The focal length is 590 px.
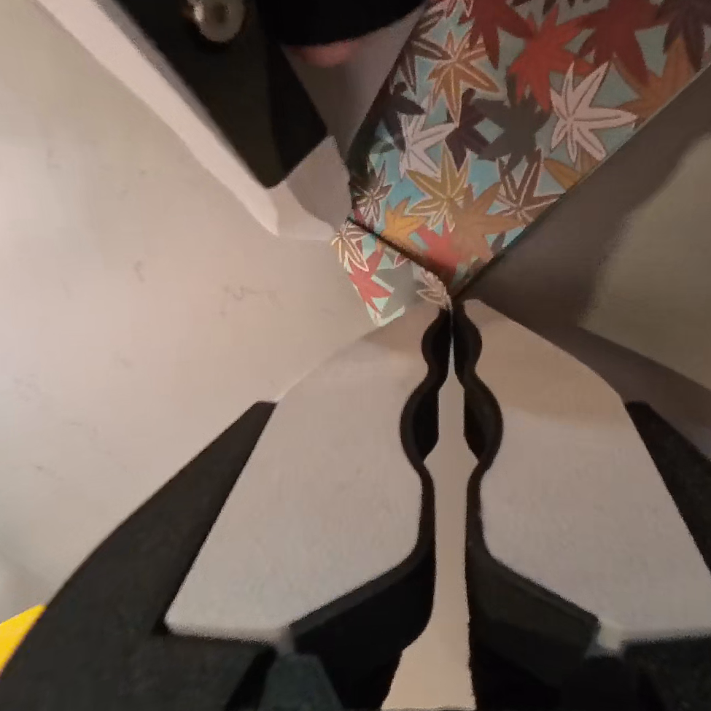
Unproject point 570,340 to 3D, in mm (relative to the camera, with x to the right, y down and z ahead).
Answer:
(50, -3, 127)

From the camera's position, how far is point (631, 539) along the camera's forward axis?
6.7 cm

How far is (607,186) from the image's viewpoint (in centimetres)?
11.2

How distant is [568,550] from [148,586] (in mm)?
49

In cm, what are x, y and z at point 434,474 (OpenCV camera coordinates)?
(2.5, 3.4, 16.6)

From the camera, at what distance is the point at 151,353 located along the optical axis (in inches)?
9.61

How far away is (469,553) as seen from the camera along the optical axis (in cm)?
7.1

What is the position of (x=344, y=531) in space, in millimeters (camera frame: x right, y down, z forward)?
(0, 22, 75)

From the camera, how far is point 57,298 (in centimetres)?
27.9

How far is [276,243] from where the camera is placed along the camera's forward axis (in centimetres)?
18.0

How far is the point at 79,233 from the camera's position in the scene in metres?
0.250

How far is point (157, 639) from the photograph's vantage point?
0.220 feet

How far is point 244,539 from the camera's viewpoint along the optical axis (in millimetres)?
76
